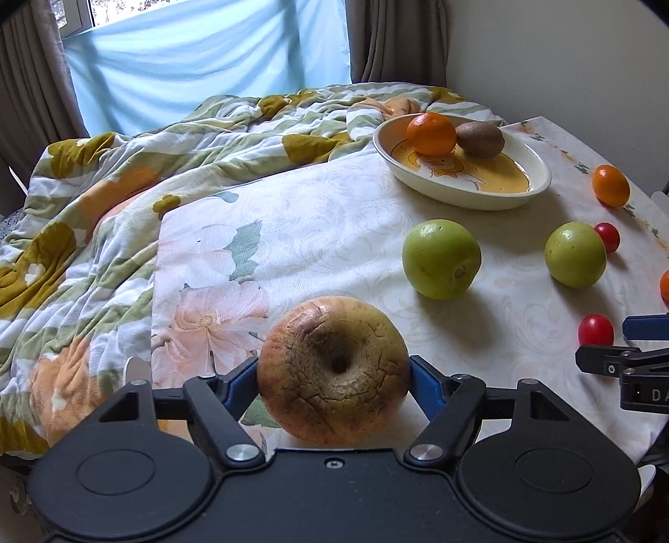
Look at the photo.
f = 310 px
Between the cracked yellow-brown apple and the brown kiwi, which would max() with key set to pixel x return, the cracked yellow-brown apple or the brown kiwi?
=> the brown kiwi
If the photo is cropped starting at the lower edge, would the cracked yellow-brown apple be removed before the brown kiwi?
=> yes
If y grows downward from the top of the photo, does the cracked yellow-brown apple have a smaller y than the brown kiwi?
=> no
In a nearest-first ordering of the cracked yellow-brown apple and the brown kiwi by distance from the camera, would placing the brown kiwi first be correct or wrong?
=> wrong
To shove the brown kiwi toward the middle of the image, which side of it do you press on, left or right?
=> right
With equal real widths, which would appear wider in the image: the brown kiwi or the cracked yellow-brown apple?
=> the cracked yellow-brown apple
